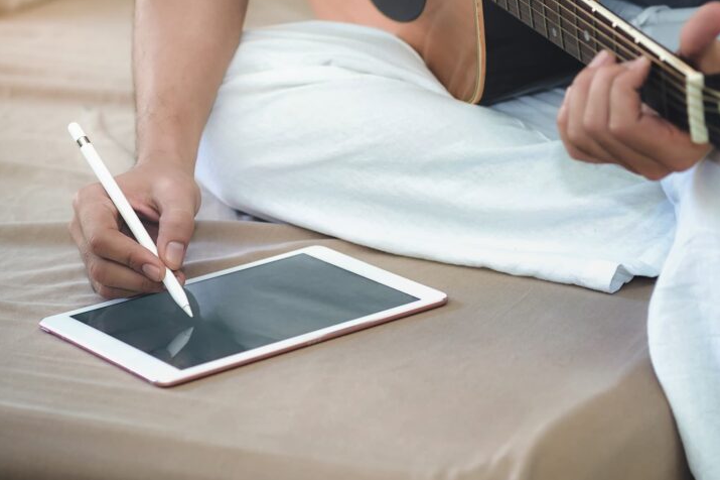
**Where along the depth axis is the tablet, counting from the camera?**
about 1.19 metres

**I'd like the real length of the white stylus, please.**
about 0.17 metres

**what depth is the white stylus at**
about 1.24 metres

